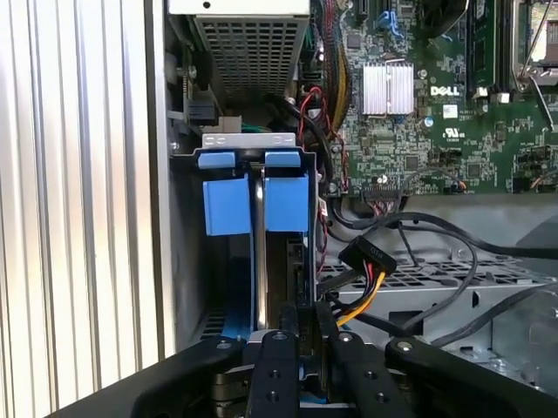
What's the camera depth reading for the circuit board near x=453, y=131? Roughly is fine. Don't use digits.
three hundred nine millimetres
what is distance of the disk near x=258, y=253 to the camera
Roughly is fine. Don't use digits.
one hundred seventy-six millimetres
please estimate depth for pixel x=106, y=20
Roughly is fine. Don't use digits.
three hundred seven millimetres
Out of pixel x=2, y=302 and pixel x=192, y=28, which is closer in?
pixel x=192, y=28
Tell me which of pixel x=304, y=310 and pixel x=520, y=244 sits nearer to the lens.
pixel x=304, y=310
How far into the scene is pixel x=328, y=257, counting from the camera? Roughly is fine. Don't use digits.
three hundred nineteen millimetres
